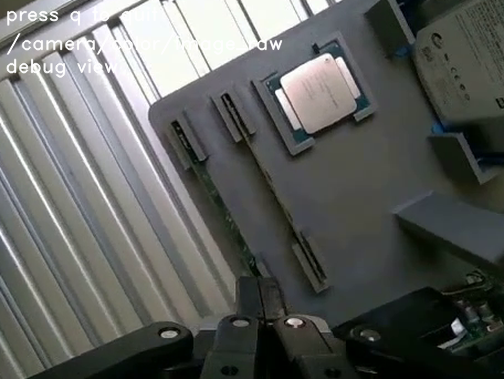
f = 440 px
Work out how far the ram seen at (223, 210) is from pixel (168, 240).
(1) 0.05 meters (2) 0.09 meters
1
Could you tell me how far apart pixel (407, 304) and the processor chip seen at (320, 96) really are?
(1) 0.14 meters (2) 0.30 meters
1
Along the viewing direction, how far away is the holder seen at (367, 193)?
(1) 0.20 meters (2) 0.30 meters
2
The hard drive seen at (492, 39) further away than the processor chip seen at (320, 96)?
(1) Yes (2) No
2
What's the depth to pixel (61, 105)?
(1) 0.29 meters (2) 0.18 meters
1
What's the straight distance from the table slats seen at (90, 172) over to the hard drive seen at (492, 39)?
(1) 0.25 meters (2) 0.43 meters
1
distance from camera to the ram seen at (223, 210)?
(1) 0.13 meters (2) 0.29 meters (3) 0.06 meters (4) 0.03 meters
2
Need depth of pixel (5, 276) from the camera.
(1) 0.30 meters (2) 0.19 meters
1
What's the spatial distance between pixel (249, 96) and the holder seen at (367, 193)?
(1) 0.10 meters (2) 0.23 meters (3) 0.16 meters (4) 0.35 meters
1
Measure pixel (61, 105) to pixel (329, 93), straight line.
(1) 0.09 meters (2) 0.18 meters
2
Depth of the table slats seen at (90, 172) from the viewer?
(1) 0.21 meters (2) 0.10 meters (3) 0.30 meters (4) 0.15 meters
3
